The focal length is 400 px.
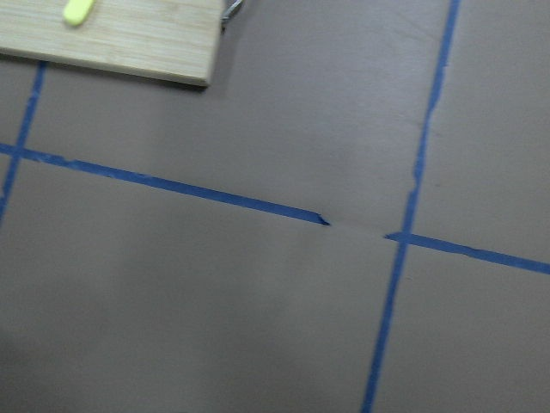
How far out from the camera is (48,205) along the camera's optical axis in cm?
39.4

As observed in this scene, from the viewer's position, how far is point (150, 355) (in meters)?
0.378

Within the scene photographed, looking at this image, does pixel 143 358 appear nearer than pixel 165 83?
Yes

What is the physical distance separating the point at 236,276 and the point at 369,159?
0.173 metres

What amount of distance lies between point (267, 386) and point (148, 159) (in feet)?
0.814

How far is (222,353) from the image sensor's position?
37.7 centimetres

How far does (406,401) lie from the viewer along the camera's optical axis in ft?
1.215

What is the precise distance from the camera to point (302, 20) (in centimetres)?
40.9

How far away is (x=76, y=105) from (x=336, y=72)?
26.6 cm

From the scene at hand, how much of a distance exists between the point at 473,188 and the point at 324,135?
0.507 ft

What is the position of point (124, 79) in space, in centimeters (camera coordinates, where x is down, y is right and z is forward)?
(-12.8, -15.5, 40.5)

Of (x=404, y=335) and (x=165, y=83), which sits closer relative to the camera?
(x=404, y=335)

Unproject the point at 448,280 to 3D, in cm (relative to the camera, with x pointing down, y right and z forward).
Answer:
(7.2, 16.5, 38.1)

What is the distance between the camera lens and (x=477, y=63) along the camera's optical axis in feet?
1.319

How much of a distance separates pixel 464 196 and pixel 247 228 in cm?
21.4

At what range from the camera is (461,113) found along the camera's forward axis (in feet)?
1.303

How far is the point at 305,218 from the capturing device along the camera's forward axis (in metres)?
0.389

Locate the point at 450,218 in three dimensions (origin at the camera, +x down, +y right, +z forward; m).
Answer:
(0.012, 0.170, 0.387)

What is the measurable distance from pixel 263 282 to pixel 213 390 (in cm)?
11.0

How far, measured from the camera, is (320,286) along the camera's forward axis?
0.382 meters
